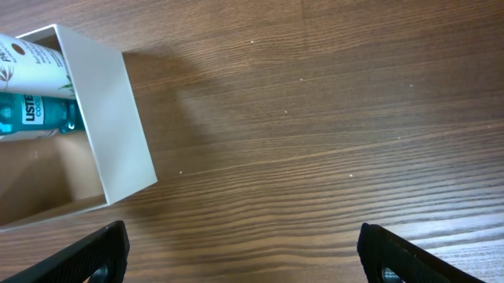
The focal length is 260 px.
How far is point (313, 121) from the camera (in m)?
0.321
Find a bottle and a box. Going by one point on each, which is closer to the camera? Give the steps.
Bottle: at (34, 74), depth ≈ 22.8 cm
Box: at (71, 173), depth ≈ 36.5 cm
Comparison: 22.8 < 36.5
Closer: bottle
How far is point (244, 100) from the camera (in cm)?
32.9
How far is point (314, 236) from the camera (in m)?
0.332
